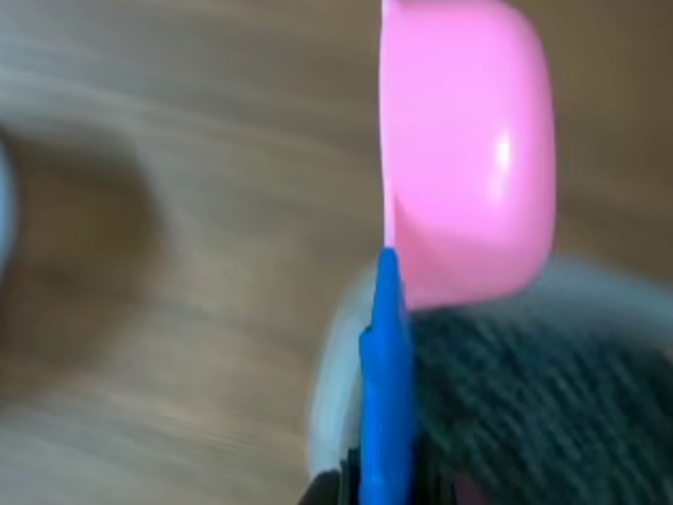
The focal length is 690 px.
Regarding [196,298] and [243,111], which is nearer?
[196,298]

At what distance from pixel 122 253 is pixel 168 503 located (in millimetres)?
118

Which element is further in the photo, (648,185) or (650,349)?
(648,185)

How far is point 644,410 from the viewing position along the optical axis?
272 millimetres

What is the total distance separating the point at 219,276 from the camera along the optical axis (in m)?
0.334

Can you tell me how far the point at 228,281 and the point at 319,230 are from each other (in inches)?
1.95

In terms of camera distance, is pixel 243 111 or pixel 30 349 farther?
pixel 243 111

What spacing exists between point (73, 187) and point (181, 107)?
0.066 m

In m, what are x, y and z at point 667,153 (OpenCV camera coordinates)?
(0.167, -0.050, 0.332)

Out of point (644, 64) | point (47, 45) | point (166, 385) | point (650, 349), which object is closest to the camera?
point (650, 349)

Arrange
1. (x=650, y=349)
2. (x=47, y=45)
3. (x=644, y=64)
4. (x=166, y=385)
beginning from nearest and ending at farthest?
(x=650, y=349), (x=166, y=385), (x=644, y=64), (x=47, y=45)

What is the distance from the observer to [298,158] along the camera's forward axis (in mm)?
346

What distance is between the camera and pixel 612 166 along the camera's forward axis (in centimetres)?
33.3

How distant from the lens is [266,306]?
0.328 metres

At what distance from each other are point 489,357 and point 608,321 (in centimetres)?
5.0

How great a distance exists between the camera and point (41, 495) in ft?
1.032

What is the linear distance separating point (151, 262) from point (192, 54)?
0.112 metres

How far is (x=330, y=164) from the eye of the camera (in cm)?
34.4

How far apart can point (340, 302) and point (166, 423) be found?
9.5cm

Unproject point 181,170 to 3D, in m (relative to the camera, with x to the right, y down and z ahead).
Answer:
(-0.076, -0.040, 0.349)

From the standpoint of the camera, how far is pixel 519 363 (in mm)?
281

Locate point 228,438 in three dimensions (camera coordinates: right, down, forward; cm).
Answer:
(-4.8, 8.3, 31.4)

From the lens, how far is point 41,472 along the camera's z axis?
1.041 feet
